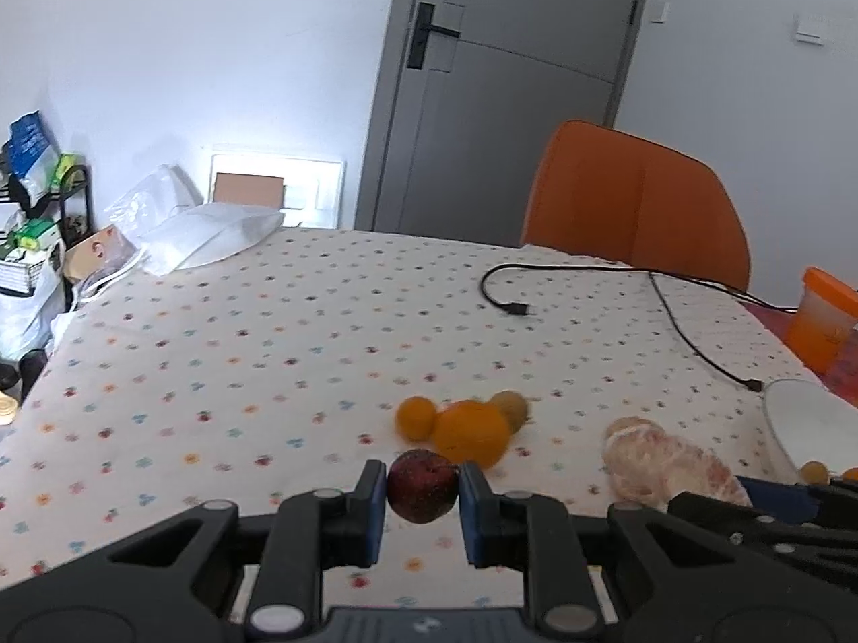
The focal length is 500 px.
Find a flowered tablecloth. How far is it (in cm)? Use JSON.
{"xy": [270, 376], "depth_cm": 29.7}
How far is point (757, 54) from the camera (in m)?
0.958
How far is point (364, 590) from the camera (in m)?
0.192
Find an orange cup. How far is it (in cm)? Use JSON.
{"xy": [829, 318], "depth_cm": 45.9}
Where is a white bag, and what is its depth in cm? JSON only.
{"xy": [209, 234], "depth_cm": 39.0}
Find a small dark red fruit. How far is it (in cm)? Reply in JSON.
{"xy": [423, 483], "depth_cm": 13.2}
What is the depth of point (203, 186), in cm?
156.4
